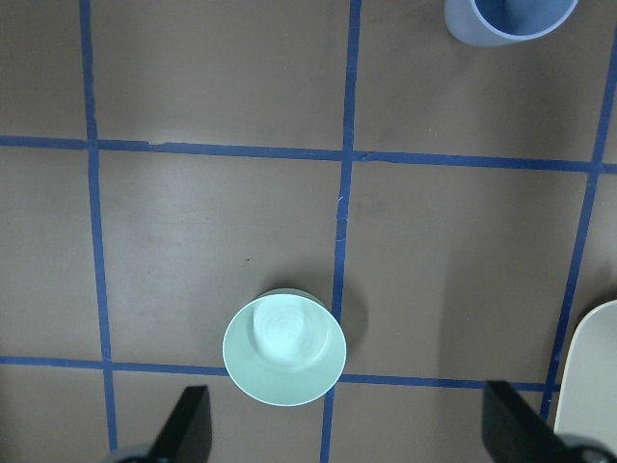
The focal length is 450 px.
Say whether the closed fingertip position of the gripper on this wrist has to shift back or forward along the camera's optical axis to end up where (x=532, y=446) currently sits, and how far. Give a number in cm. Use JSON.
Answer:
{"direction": "back", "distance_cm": 4.8}

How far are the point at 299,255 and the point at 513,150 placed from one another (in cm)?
22.8

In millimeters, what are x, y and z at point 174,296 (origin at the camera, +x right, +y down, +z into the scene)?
(-141, 68, 468)

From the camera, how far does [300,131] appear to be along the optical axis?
0.424 metres

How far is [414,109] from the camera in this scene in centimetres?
41.7

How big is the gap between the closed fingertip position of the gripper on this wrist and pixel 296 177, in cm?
29.7

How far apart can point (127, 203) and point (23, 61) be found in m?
0.158

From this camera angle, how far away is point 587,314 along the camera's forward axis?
452mm

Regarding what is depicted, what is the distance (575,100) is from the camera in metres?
0.411

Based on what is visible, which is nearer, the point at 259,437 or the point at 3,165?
the point at 3,165

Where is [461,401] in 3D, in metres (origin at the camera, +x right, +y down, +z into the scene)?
(0.165, 0.186, 0.491)

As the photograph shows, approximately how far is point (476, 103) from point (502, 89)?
0.085 ft

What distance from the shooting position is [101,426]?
510mm

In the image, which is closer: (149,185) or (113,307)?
(149,185)

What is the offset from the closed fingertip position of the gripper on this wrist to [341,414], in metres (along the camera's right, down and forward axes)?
(0.023, 0.145, 0.338)

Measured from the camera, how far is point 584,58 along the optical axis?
40.2 cm

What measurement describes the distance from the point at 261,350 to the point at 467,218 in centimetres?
25.1

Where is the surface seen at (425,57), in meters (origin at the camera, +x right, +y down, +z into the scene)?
(0.104, -0.157, 0.405)

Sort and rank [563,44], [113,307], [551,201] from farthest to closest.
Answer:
1. [113,307]
2. [551,201]
3. [563,44]

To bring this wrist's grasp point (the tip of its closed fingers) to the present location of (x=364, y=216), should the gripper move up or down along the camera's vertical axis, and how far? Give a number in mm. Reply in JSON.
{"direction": "up", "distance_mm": 72}

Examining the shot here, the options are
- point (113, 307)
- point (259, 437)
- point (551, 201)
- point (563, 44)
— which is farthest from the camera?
point (259, 437)

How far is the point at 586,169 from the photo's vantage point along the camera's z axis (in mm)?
426

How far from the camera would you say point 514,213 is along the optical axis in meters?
0.438

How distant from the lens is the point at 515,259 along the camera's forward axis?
450 mm

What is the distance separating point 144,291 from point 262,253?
132 mm

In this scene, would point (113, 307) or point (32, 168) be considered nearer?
point (32, 168)

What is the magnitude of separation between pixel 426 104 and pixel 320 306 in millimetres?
212
